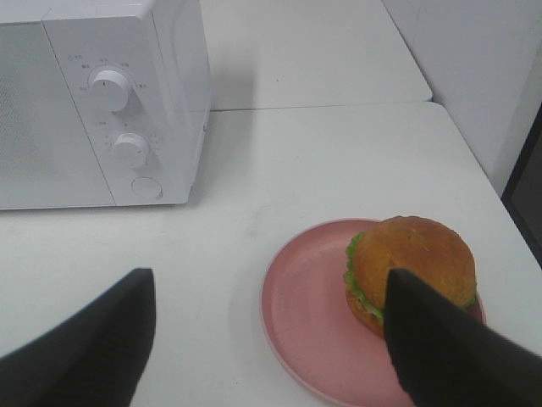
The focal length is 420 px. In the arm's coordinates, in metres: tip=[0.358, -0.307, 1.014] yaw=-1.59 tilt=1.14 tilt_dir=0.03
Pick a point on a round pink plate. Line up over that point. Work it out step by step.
Round pink plate: at (301, 314)
Spot straight below the gripper: below the image
Gap right in the image ≈ 0.007 m
Gap up in the image ≈ 0.144 m
Image right, in the arm's axes = (cos(yaw), sin(yaw)) = (cos(-1.59), sin(-1.59)) = (-0.019, -1.000)
Image up, in the arm's axes = (-sin(yaw), cos(yaw)) = (1.000, -0.019)
Move = gap right × image right + gap up × image up = 0.007 × (-0.019, -1.000) + 0.144 × (1.000, -0.019) = (0.144, -0.010) m
Target = tip + move = (0.358, -0.307) + (0.144, -0.010) = (0.502, -0.317) m
Length of the move = √(0.144² + (-0.010)²) = 0.144 m
Already lined up (within 0.02 m)? 0.144 ≥ 0.02, so no
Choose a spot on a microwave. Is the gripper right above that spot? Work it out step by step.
Microwave: at (102, 94)
Spot straight below the gripper: below the image
Gap right in the image ≈ -0.172 m
Gap up in the image ≈ 0.299 m
Image right, in the arm's axes = (cos(yaw), sin(yaw)) = (cos(-1.59), sin(-1.59)) = (-0.019, -1.000)
Image up, in the arm's axes = (-sin(yaw), cos(yaw)) = (1.000, -0.019)
Move = gap right × image right + gap up × image up = -0.172 × (-0.019, -1.000) + 0.299 × (1.000, -0.019) = (0.302, 0.166) m
Target = tip + move = (0.358, -0.307) + (0.302, 0.166) = (0.660, -0.141) m
Length of the move = √(0.302² + 0.166²) = 0.345 m
Lined up (within 0.02 m)? 0.345 ≥ 0.02, so no
